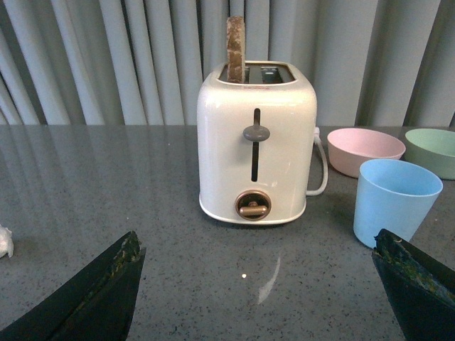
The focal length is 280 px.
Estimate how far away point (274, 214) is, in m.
0.316
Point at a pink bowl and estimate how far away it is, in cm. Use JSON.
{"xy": [352, 145], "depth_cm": 50.8}
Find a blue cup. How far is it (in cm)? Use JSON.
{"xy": [389, 202], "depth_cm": 26.7}
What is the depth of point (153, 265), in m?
0.291
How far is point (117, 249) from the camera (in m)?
0.085
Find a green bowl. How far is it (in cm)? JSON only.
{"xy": [429, 155], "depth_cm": 42.8}
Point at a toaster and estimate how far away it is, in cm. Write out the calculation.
Location: (257, 123)
Edge pixels: (197, 142), (313, 142)
Size in the image = 313 - 197 = 116 px
Actual size ≈ 12.0 cm
Depth = focal length * actual size / size in the image = 280 * 12.0 / 116 = 29.0 cm
